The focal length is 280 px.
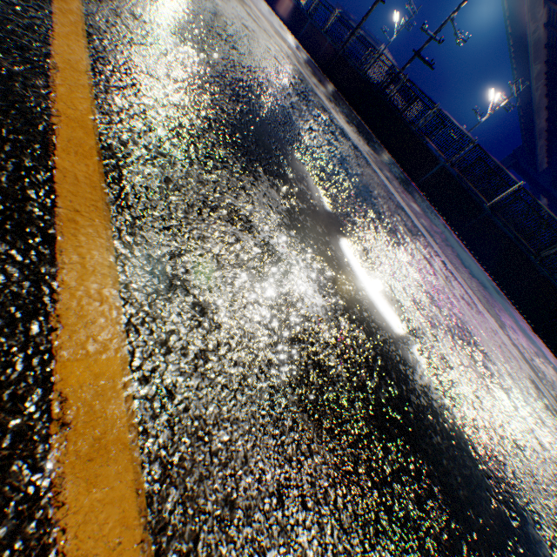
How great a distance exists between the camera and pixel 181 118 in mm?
1586

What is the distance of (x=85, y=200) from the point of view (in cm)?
86

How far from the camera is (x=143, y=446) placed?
60cm

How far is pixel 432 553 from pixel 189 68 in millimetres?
3077

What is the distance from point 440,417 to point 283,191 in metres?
1.70

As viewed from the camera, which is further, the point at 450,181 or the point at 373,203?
the point at 450,181

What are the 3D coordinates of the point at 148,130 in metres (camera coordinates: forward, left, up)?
(1.31, 0.61, 0.70)

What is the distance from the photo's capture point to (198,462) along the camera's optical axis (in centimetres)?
66

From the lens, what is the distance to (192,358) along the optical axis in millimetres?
798

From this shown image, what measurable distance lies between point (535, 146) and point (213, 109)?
57231 millimetres

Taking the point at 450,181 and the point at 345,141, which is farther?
the point at 450,181

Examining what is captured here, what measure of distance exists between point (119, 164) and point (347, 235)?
1.75 m

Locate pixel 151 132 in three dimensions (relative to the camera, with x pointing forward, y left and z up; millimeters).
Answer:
(1312, 596, 687)

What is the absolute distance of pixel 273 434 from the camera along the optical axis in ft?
2.71

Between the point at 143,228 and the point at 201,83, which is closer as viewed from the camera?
the point at 143,228

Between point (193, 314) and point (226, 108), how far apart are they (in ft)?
6.37

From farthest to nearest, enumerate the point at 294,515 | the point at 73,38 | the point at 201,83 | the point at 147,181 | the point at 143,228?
the point at 201,83 → the point at 73,38 → the point at 147,181 → the point at 143,228 → the point at 294,515

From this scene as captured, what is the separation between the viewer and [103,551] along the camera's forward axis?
1.59 ft

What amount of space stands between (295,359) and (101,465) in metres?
0.67

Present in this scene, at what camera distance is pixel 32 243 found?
2.27 ft

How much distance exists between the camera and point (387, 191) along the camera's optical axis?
550cm

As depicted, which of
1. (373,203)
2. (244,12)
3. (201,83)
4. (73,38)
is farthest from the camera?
(244,12)

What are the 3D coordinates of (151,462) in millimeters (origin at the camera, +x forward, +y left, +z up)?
(599, 272, -396)
